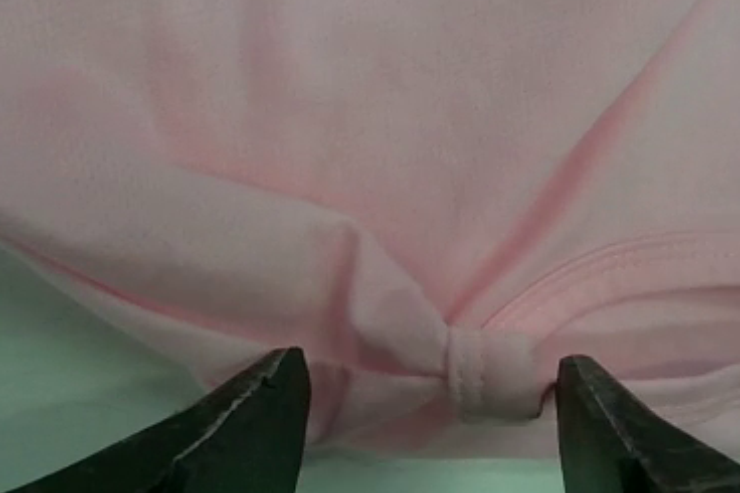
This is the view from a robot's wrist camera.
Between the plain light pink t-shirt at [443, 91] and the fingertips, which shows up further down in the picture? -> the fingertips
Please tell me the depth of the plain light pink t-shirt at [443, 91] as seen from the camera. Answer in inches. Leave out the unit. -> 6.7
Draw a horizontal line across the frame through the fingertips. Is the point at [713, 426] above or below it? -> below
